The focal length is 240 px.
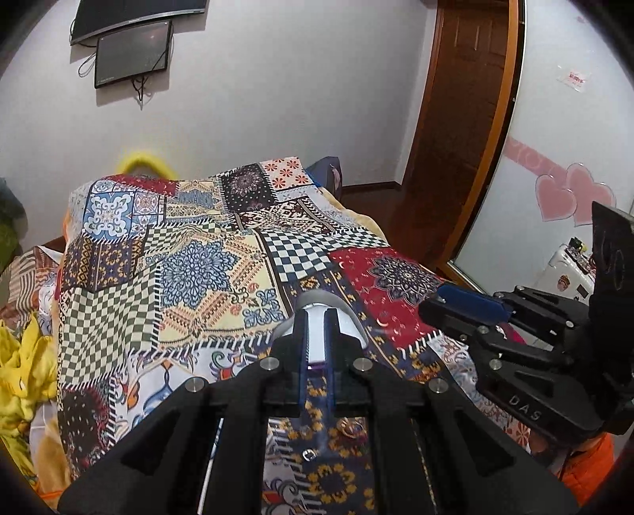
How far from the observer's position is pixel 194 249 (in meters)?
0.345

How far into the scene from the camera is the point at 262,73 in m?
1.038

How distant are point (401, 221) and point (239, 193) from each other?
1.426 metres

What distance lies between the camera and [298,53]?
104.3 cm

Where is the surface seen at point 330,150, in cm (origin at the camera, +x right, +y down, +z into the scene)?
(8.9, -74.0, 161.3)

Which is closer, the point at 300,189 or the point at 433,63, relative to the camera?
the point at 300,189

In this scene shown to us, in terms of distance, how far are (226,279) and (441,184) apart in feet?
6.177

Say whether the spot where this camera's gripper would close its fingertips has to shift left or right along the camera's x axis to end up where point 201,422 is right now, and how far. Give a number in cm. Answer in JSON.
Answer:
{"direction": "left", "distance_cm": 3.4}

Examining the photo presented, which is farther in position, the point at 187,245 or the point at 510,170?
the point at 510,170

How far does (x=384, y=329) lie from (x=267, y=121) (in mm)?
1360

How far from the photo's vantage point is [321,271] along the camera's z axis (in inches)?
13.76

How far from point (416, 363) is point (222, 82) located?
1401 mm

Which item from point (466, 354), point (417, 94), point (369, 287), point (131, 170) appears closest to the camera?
point (466, 354)

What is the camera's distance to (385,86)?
144.9 centimetres

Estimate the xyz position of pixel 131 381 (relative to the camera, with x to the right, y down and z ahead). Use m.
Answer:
(-0.188, 0.127, 0.166)

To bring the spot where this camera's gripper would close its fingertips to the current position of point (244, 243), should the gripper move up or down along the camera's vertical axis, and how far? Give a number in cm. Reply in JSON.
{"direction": "up", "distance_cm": 5.4}

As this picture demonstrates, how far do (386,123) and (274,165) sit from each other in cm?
140.7

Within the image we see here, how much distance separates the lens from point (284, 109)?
4.106 feet

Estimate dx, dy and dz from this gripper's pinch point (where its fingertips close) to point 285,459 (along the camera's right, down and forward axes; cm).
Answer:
(-2.7, 14.1, 2.3)

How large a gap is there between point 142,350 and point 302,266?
0.820 ft

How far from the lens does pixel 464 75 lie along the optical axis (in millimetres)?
1182

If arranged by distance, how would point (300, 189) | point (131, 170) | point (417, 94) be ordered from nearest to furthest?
point (300, 189)
point (131, 170)
point (417, 94)

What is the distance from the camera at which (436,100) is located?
4.869ft

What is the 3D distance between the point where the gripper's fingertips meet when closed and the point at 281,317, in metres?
0.173

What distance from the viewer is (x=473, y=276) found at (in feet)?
3.668

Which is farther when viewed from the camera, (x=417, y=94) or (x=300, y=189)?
(x=417, y=94)

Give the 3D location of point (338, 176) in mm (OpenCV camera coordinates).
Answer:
(126, -488, 1445)
